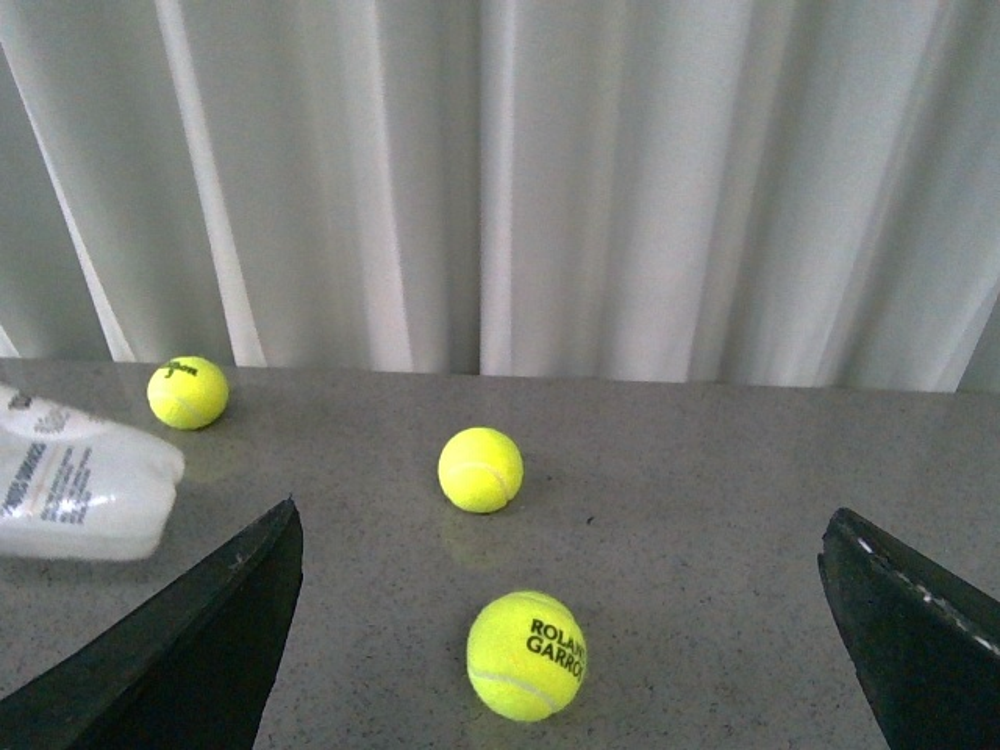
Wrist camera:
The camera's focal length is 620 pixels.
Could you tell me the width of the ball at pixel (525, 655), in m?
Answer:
0.064m
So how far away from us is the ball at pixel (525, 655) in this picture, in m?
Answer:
The ball at pixel (525, 655) sits about 0.328m away.
